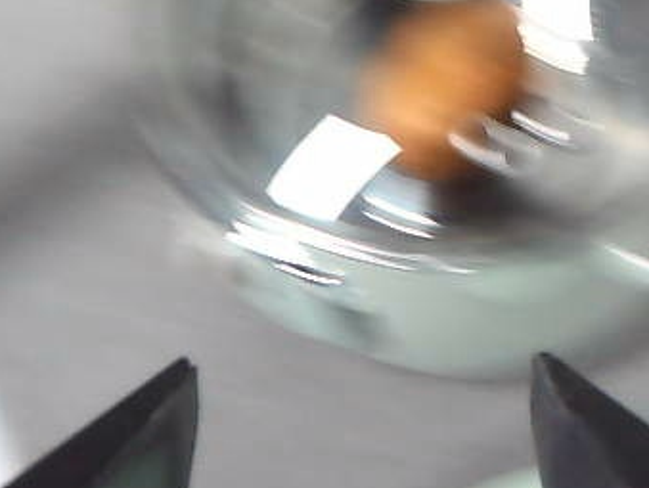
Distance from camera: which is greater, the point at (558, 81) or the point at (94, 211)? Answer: The point at (94, 211).
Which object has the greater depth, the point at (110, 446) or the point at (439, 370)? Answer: The point at (439, 370).
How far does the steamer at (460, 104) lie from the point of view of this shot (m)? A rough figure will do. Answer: 0.35 meters.
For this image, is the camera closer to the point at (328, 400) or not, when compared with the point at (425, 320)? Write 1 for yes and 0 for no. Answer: 0
